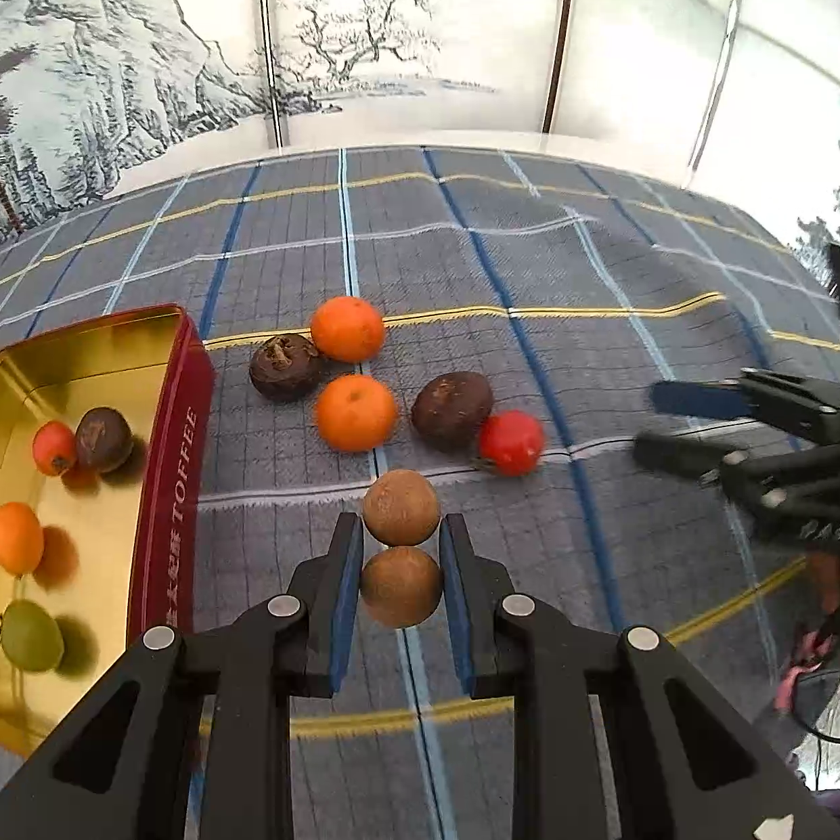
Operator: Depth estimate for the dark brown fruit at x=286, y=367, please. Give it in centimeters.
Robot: Roughly 21.1 centimeters
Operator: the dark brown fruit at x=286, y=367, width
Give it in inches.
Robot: Roughly 1.5 inches
